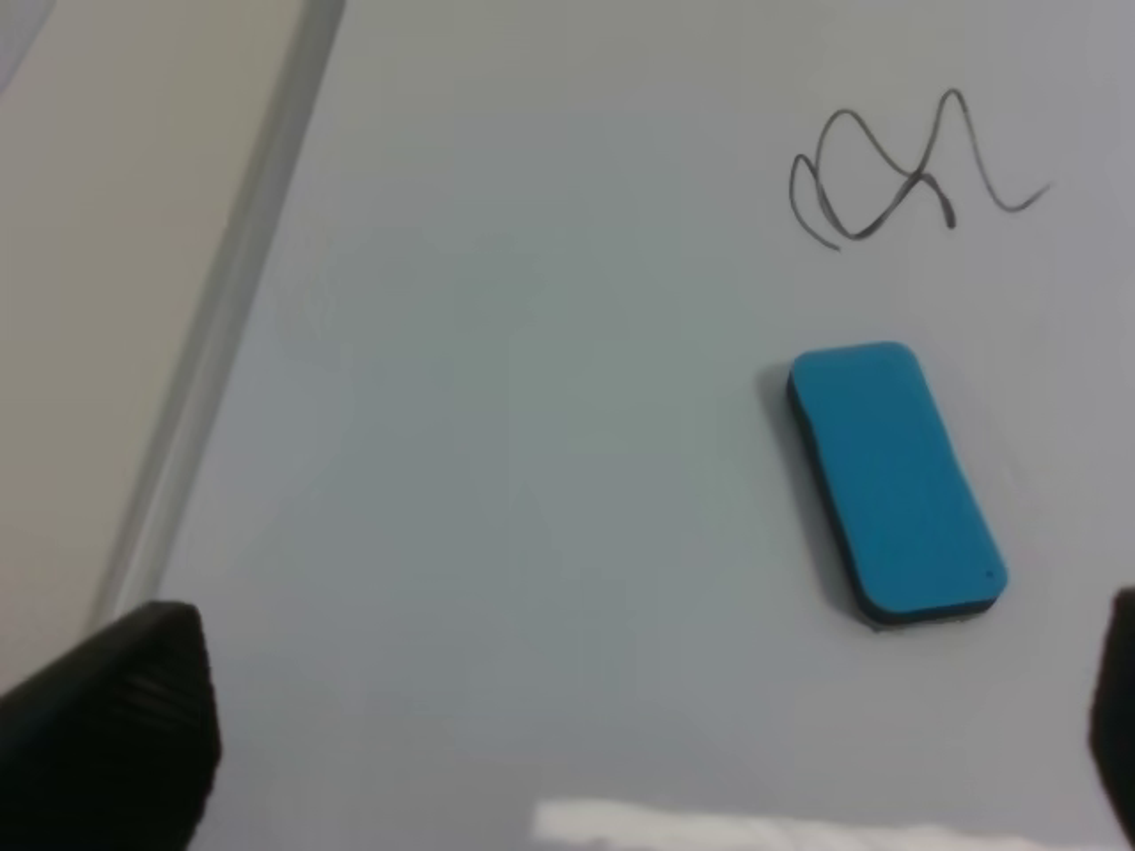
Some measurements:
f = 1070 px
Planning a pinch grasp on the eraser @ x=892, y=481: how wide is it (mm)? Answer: Approximately 45 mm.
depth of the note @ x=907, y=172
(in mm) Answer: Approximately 424 mm.
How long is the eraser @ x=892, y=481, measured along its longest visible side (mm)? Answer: Approximately 96 mm.
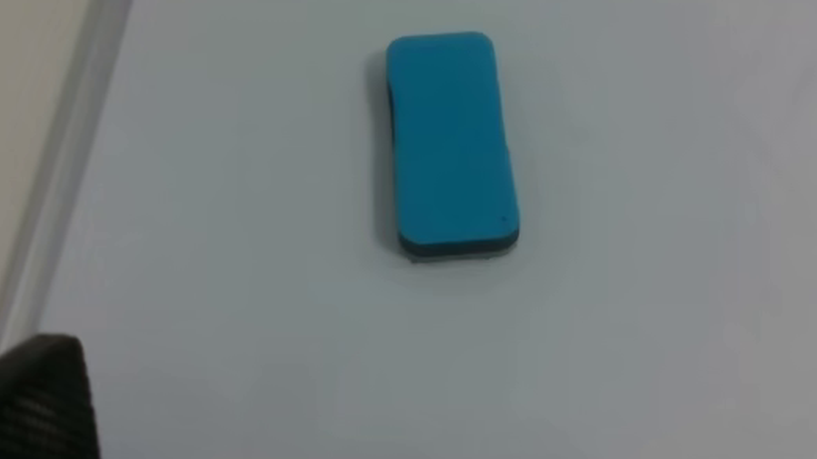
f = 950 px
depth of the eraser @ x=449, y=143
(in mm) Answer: Approximately 358 mm.
